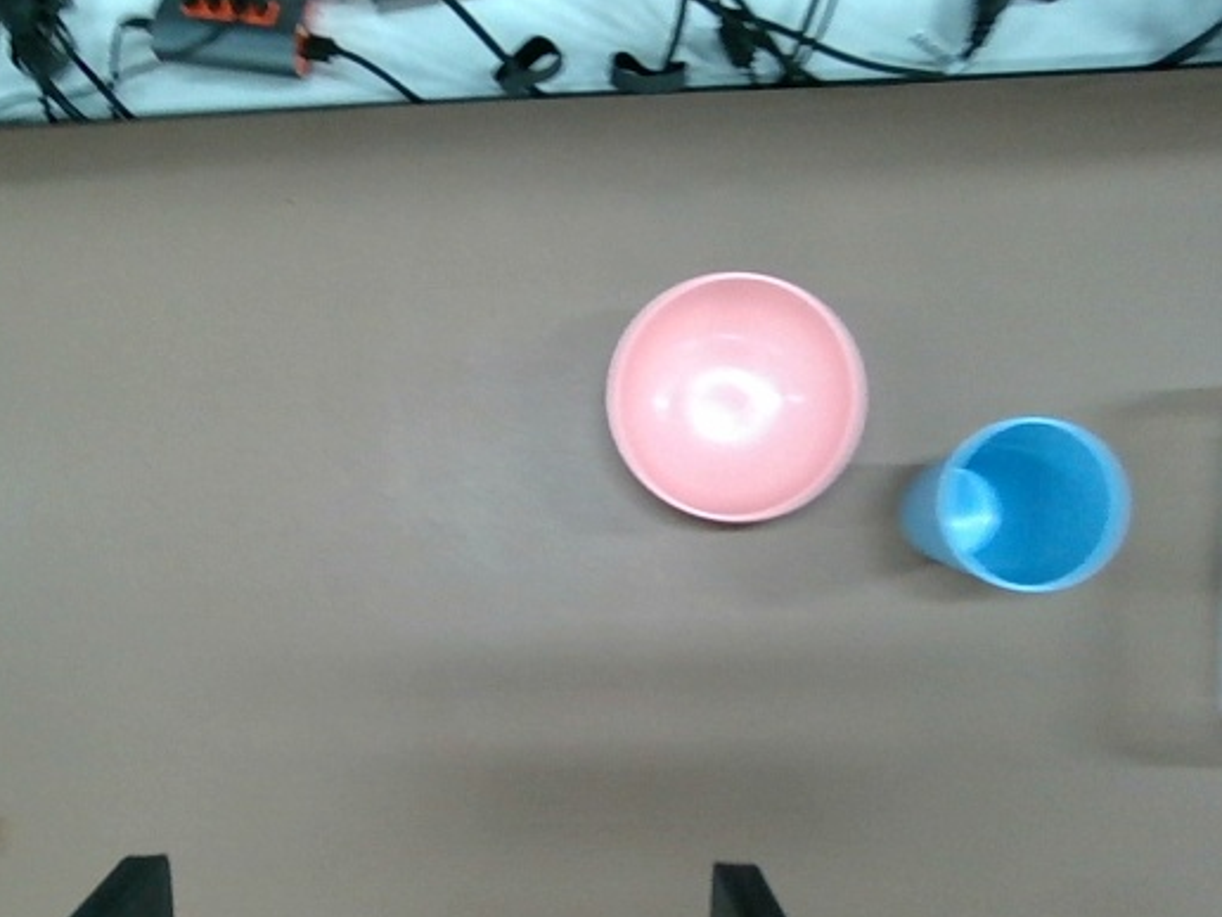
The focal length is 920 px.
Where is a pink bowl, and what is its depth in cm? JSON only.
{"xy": [737, 385], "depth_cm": 54.0}
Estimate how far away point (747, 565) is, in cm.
55.3
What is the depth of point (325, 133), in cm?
57.6
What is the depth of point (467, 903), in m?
0.566
